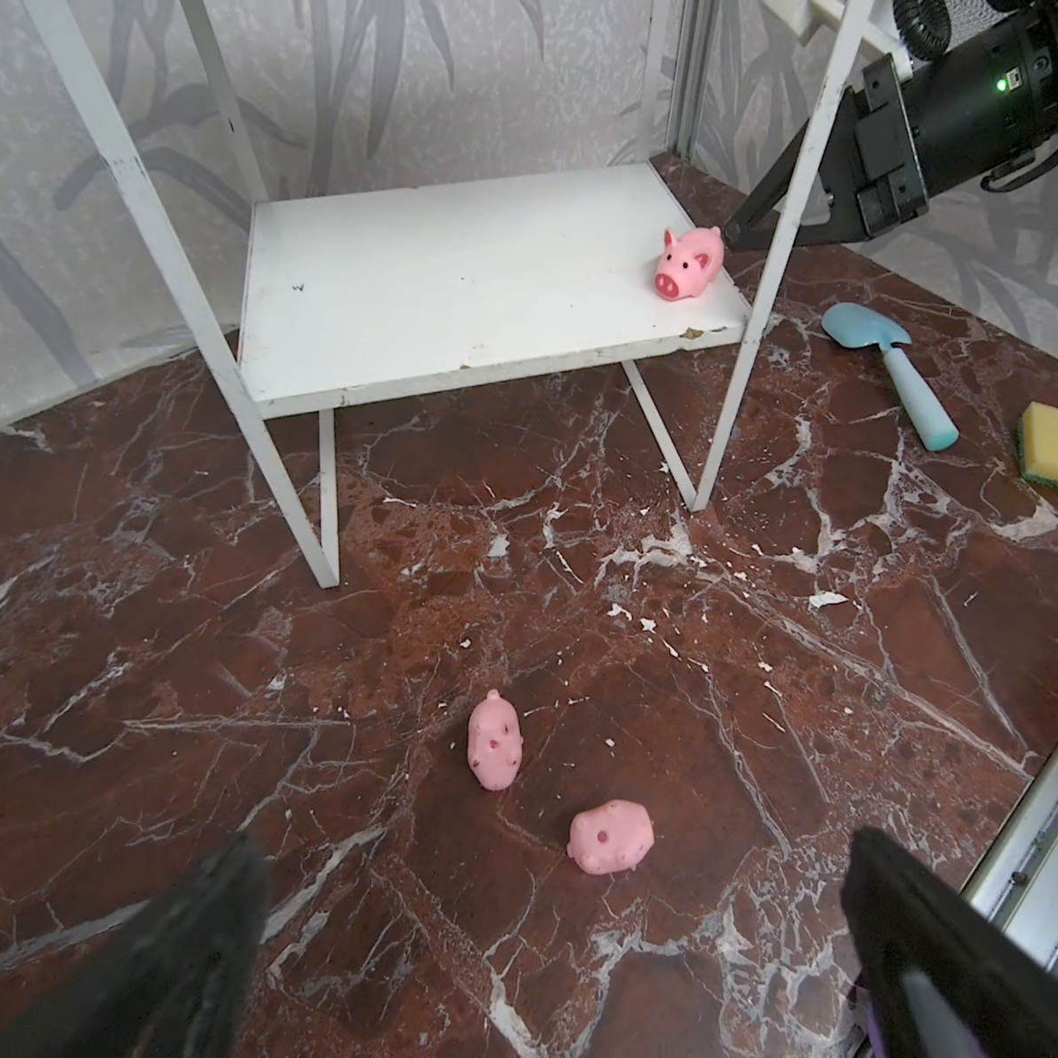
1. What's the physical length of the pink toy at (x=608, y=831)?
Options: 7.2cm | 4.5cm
4.5cm
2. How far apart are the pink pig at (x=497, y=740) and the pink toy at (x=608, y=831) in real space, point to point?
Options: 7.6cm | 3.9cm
7.6cm
